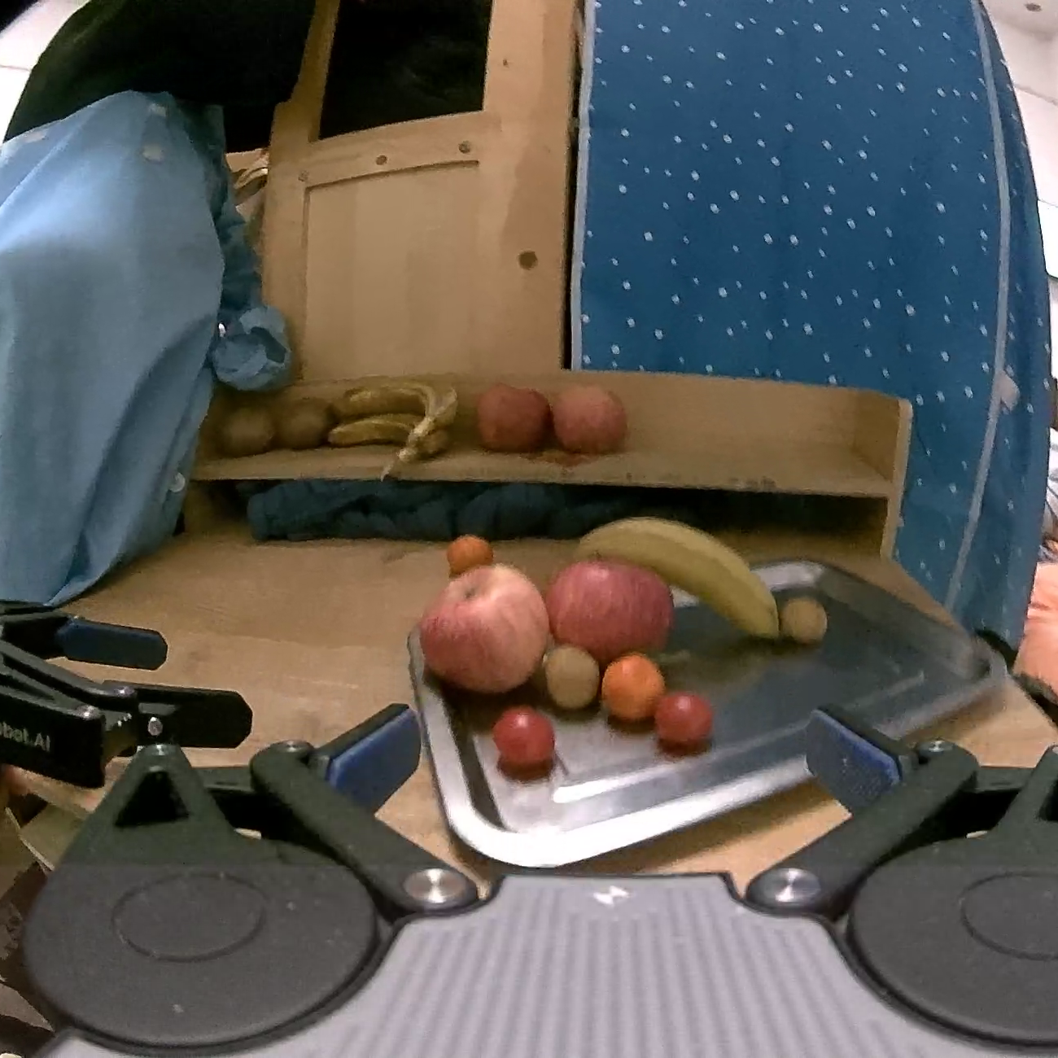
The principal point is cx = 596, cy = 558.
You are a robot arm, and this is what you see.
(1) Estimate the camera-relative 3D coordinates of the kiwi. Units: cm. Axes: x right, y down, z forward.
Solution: (-1.8, 5.3, 27.9)
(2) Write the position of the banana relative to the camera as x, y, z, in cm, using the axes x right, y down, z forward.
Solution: (4.4, 0.4, 33.4)
